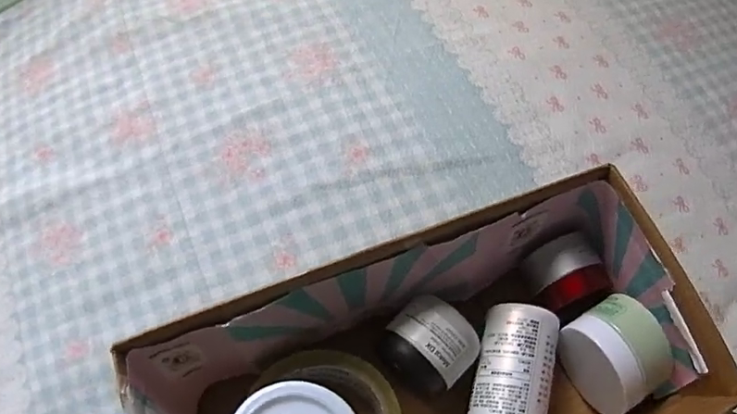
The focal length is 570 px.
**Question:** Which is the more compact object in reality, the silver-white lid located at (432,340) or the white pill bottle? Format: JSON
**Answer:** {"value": "silver-white lid"}

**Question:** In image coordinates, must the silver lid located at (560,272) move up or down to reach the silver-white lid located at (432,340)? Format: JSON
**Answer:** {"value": "down"}

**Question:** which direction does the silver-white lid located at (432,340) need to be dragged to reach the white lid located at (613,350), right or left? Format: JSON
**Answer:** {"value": "right"}

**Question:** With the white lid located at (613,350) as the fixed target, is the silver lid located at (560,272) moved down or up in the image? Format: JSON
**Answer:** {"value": "down"}

